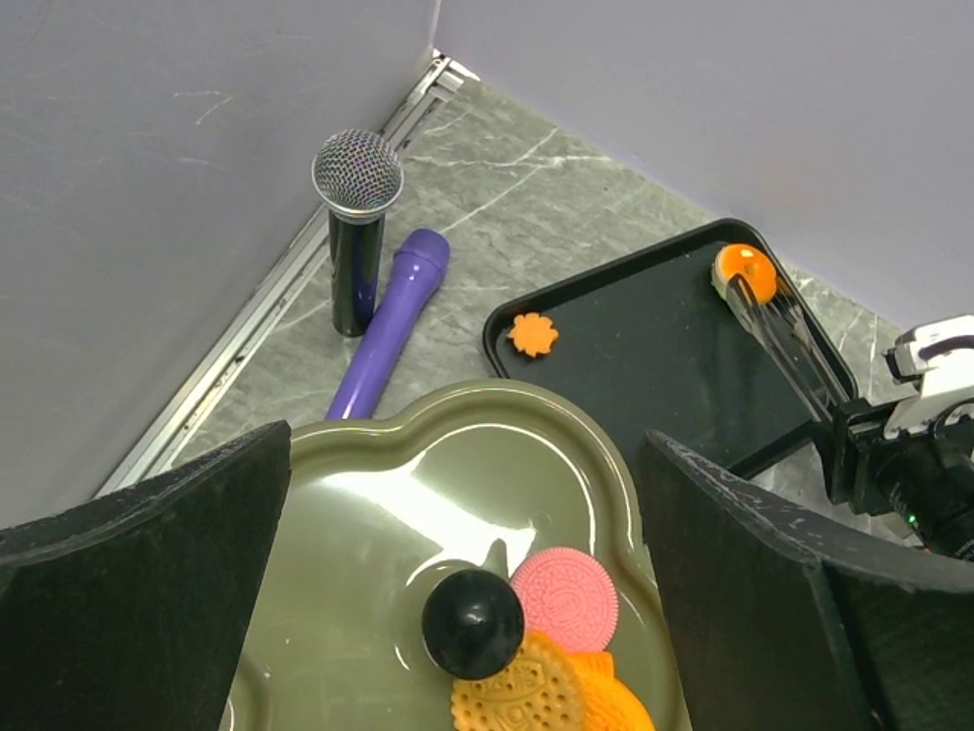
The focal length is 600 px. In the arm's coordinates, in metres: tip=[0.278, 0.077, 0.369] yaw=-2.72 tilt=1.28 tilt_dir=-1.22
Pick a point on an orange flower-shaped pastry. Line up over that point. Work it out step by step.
Orange flower-shaped pastry: pixel (533, 334)
Where the gripper would land: (410, 508)
Offset right in the picture ≈ 0.128 m
Offset up in the picture ≈ 0.199 m
Picture right, in the arm's axes = (cos(yaw), sin(yaw)) = (cos(-2.72), sin(-2.72)) = (-0.912, -0.409)
Picture up, in the arm's axes = (-sin(yaw), cos(yaw)) = (0.409, -0.912)
Move = offset right · picture right + offset up · picture up = 0.128 · (-0.912, -0.409) + 0.199 · (0.409, -0.912) = (-0.035, -0.234) m
Target = tip + move = (0.278, 0.077) + (-0.035, -0.234) = (0.243, -0.157) m
Distance to move = √((-0.035)² + (-0.234)²) = 0.237 m
Lined up before moving (within 0.02 m)? 0.237 ≥ 0.02, so no
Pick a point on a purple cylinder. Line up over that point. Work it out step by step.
Purple cylinder: pixel (420, 259)
Where the gripper would land: (410, 508)
Offset right in the picture ≈ 0.018 m
Offset up in the picture ≈ 0.247 m
Picture right, in the arm's axes = (cos(yaw), sin(yaw)) = (cos(-2.72), sin(-2.72)) = (-0.912, -0.409)
Picture up, in the arm's axes = (-sin(yaw), cos(yaw)) = (0.409, -0.912)
Move = offset right · picture right + offset up · picture up = 0.018 · (-0.912, -0.409) + 0.247 · (0.409, -0.912) = (0.085, -0.233) m
Target = tip + move = (0.278, 0.077) + (0.085, -0.233) = (0.363, -0.156) m
Distance to move = √(0.085² + (-0.233)²) = 0.248 m
Lined up before moving (within 0.02 m)? 0.248 ≥ 0.02, so no
